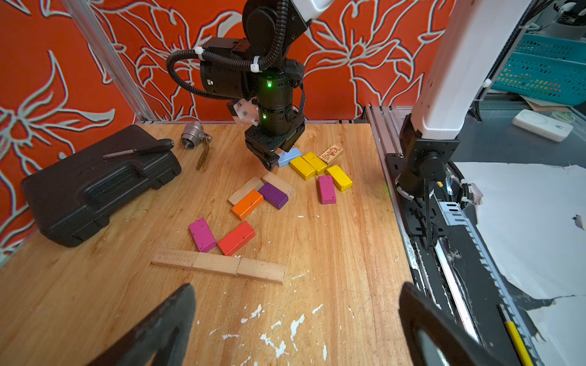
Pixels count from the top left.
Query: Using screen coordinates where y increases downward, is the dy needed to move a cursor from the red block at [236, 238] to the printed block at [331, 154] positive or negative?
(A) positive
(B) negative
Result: B
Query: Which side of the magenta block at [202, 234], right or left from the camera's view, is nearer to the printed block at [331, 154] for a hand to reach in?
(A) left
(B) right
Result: B
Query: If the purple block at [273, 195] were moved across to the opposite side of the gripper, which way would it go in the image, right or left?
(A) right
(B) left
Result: A
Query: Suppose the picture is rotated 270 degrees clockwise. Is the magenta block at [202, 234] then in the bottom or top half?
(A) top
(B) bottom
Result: B
